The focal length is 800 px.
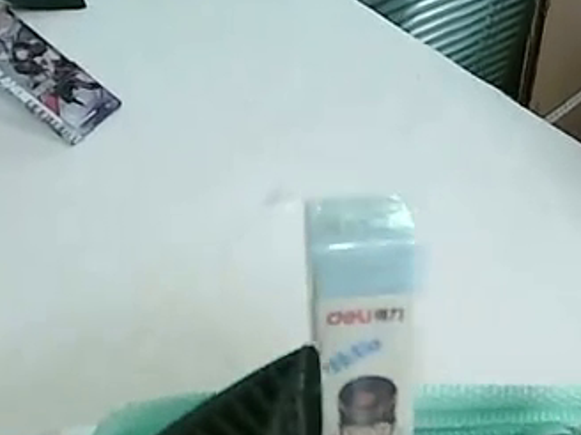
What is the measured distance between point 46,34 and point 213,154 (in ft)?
0.560

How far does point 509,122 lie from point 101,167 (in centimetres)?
26.7

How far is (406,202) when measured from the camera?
18.99 inches

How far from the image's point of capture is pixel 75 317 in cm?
41.7

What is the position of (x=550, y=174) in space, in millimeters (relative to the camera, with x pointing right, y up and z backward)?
(167, 28, -503)

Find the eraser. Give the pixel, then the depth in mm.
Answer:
(362,351), 125 mm

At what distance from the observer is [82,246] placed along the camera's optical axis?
0.451 m

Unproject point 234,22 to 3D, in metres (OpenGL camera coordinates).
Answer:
(-0.041, 0.145, -0.608)

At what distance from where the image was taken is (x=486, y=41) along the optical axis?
1195 mm

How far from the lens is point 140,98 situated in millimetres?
543

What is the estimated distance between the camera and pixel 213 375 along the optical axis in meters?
0.394

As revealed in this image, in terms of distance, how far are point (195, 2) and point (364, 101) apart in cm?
16.5

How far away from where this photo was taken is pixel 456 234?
46.5 centimetres

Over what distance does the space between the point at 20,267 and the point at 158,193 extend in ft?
0.285

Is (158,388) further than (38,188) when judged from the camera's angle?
No

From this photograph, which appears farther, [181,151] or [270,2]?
[270,2]

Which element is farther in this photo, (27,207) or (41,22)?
(41,22)

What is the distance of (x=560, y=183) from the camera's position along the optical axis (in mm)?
498
